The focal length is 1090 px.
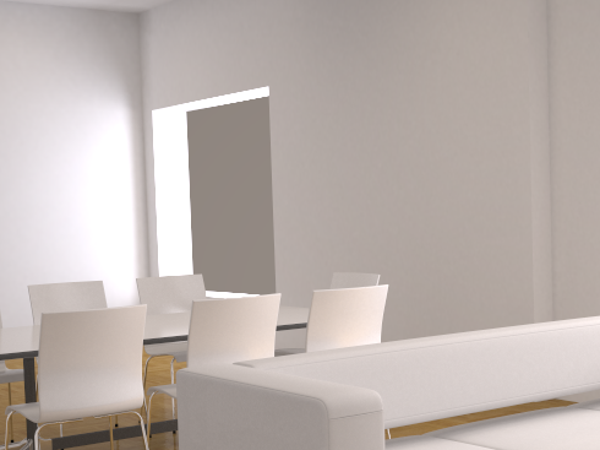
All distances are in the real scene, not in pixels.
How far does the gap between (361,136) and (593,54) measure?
2.29 metres

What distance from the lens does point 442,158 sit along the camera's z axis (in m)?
7.87

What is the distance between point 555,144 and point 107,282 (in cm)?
596

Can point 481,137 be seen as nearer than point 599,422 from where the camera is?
No

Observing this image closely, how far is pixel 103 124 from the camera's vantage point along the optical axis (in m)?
11.7

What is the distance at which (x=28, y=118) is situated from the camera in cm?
1125

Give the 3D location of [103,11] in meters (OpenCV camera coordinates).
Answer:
(-2.04, -2.22, 11.70)

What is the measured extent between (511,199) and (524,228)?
233 mm

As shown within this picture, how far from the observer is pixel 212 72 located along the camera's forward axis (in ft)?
34.9

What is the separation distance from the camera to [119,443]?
6.41 m

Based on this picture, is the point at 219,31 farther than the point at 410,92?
Yes

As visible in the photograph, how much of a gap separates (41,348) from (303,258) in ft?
16.1

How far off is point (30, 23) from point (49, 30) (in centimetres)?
20

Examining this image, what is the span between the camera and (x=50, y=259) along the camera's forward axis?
11.3m

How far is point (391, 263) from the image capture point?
8410 mm

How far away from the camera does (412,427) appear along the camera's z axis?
648cm

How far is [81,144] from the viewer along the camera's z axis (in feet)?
37.9

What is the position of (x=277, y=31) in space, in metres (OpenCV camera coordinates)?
(-0.19, -1.69, 9.66)

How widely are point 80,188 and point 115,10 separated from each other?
6.27 feet

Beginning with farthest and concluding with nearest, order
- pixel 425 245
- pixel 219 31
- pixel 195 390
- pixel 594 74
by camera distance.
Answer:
pixel 219 31
pixel 425 245
pixel 594 74
pixel 195 390

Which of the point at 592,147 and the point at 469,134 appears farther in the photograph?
the point at 469,134

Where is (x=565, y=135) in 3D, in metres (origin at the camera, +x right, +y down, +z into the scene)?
(1.75, -0.59, 7.11)

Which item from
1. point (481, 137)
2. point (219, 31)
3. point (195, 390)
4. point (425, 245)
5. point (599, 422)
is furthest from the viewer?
point (219, 31)
